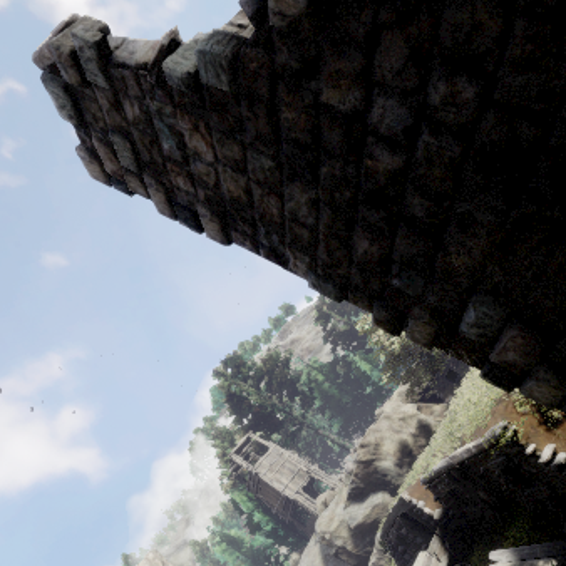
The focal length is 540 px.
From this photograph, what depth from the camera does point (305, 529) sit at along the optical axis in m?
39.0

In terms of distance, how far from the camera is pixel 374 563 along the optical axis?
27.7 meters

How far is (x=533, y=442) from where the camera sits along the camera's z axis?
36.0 feet

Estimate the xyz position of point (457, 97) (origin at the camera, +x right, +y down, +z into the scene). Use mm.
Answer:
(1134, -1158, 3735)

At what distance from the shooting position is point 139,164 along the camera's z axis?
22.4ft

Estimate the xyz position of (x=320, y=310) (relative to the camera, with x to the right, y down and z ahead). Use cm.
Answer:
(376, 313, 5390)

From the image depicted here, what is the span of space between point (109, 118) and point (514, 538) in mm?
14549

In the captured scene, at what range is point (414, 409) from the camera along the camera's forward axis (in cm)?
3285

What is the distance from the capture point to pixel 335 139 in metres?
4.63

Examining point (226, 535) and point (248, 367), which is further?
point (226, 535)

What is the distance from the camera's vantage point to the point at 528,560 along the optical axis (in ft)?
38.3

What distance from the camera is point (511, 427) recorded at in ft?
37.1

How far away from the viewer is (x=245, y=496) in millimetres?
49851

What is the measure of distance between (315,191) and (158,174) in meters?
2.42

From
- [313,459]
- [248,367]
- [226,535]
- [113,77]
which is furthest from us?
[313,459]

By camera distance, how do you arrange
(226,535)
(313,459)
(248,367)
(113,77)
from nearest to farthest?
(113,77) < (248,367) < (226,535) < (313,459)

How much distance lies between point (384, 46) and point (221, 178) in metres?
2.60

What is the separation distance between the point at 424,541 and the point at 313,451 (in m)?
39.9

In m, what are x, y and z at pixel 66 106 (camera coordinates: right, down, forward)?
(-2.56, -2.01, 6.72)

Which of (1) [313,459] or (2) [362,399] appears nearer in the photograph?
(2) [362,399]

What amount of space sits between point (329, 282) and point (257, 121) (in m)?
1.95

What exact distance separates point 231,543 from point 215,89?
59463 millimetres
